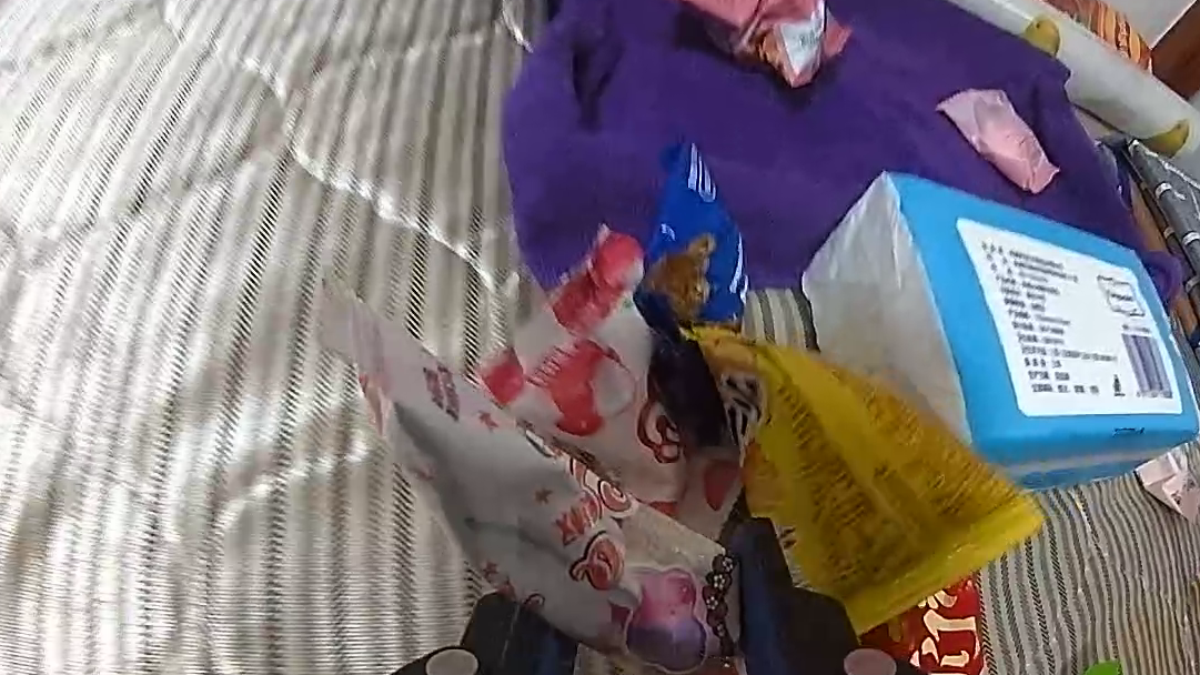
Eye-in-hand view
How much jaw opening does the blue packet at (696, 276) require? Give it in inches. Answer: 0.9 inches
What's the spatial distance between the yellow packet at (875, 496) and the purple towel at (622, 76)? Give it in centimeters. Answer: 18.8 centimeters
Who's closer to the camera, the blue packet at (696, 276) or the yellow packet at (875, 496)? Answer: the yellow packet
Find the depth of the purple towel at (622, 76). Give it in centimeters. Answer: 24.8 centimeters
